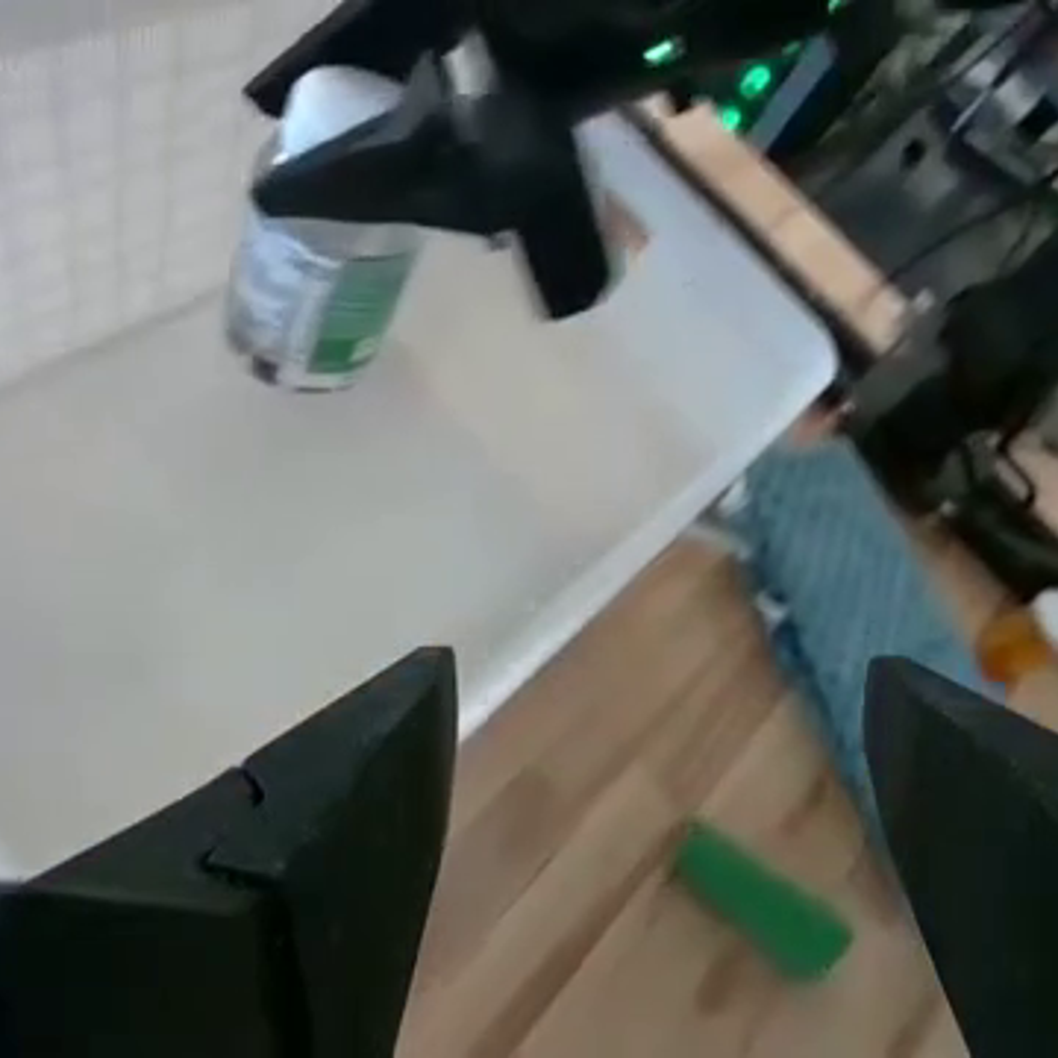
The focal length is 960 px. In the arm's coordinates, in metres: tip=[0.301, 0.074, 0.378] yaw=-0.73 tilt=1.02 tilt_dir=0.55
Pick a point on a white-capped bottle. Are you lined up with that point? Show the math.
White-capped bottle: at (315, 286)
Spot straight below the gripper: (224, 1054)
Offset right in the picture ≈ -0.044 m (measured parallel to the ground, though from here the point appears right of the landing spot)
Offset up in the picture ≈ 0.229 m
Picture right, in the arm's axes = (cos(yaw), sin(yaw)) = (cos(-0.73), sin(-0.73)) = (0.745, -0.667)
Picture up, in the arm's axes = (-sin(yaw), cos(yaw)) = (0.667, 0.745)
Move = offset right * picture right + offset up * picture up = -0.044 * (0.745, -0.667) + 0.229 * (0.667, 0.745) = (0.120, 0.200) m
Goal = tip + move = (0.301, 0.074) + (0.120, 0.200) = (0.421, 0.274) m
Distance to move = sqrt(0.120^2 + 0.200^2) = 0.233 m
Lined up (within 0.02 m)? 0.233 >= 0.02, so no
